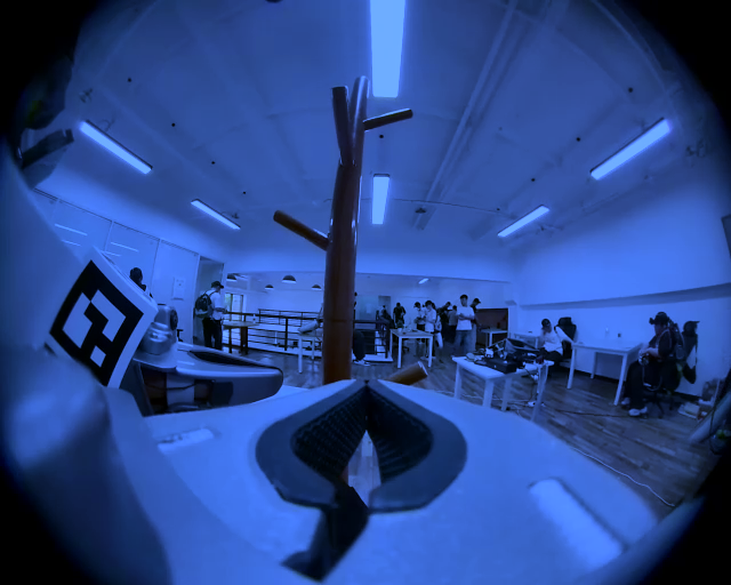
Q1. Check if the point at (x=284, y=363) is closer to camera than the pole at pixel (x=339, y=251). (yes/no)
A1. no

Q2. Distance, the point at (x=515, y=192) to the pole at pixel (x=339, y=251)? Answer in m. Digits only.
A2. 3.96

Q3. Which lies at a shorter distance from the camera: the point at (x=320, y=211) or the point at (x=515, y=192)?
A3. point at (x=515, y=192)

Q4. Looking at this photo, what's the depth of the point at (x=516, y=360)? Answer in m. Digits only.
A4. 1.19

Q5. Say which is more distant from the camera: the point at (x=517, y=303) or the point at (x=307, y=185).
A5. point at (x=517, y=303)

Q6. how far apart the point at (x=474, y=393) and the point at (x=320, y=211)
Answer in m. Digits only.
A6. 4.84

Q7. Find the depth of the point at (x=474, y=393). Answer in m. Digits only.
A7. 2.20

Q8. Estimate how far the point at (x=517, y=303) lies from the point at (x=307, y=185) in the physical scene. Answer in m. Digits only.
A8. 5.92

